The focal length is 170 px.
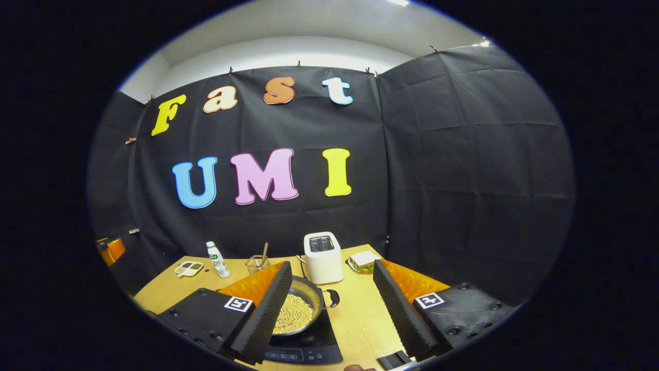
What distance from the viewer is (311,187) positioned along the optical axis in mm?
977

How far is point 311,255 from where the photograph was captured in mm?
519

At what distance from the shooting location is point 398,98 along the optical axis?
36.83 inches

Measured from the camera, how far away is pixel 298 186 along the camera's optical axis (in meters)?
0.954

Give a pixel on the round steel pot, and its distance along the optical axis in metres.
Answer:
(300, 309), 0.350 metres

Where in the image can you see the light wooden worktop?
(355, 319)

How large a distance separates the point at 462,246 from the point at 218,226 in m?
1.415

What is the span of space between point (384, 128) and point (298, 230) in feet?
3.363

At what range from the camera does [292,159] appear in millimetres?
944

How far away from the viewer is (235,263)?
693mm

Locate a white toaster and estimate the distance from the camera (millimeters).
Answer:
(323, 256), 516 millimeters

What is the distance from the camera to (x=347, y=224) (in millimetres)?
1044

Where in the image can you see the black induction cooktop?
(309, 348)

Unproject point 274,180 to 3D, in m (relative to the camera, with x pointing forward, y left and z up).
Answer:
(0.909, 0.318, 0.065)

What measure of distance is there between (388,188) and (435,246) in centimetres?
58.3

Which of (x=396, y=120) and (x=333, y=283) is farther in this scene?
(x=396, y=120)

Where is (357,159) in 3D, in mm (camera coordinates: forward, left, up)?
(1073, -188, 235)

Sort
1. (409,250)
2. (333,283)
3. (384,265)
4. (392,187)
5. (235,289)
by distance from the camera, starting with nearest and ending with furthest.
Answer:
(235,289)
(384,265)
(333,283)
(409,250)
(392,187)

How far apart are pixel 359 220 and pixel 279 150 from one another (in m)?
0.717

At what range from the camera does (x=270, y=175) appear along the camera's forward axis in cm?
90.3

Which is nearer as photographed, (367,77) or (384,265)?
(384,265)
